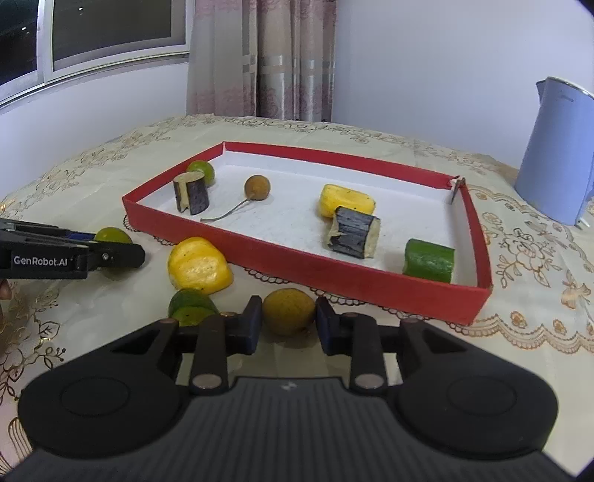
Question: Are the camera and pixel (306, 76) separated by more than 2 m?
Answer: No

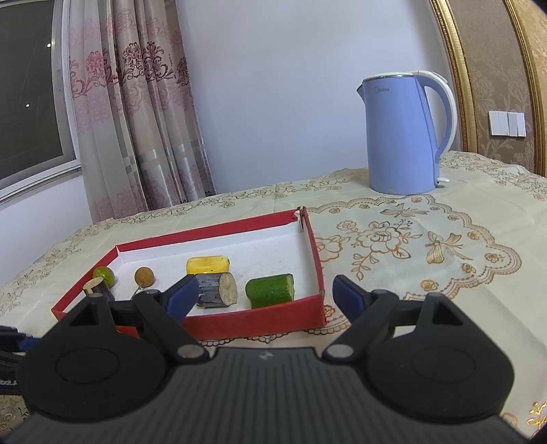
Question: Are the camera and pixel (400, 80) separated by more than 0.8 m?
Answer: No

